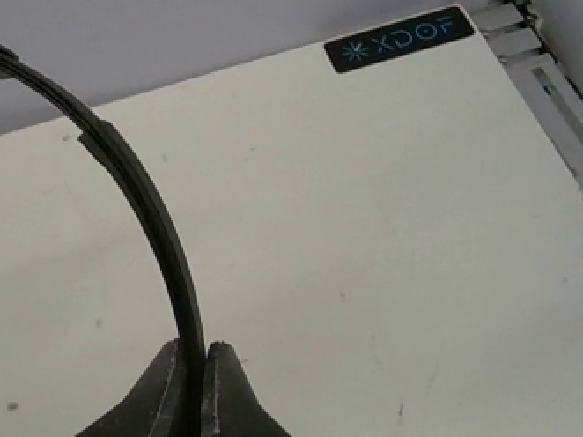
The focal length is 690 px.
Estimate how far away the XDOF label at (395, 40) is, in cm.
53.1
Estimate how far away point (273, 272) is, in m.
0.446
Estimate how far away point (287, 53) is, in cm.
53.0
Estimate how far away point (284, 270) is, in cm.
44.6
